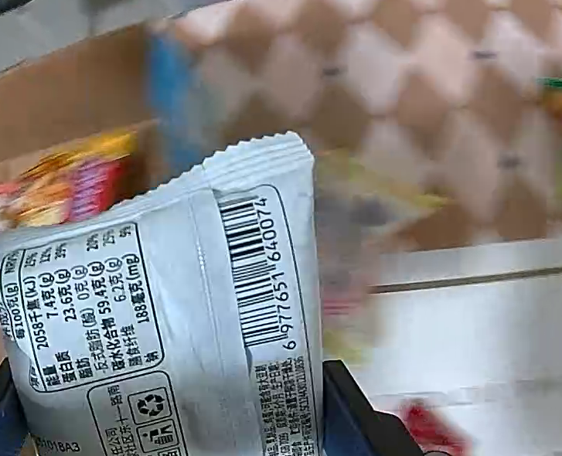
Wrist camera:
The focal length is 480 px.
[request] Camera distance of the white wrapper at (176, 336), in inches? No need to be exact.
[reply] 4 in.
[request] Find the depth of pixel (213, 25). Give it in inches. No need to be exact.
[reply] 14 in.
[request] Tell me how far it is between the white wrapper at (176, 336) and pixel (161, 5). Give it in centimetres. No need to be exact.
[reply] 134 cm.
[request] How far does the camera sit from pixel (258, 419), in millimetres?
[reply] 121 mm.
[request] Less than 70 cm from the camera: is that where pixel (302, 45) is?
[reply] Yes.
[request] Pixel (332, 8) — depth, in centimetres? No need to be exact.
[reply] 35 cm.
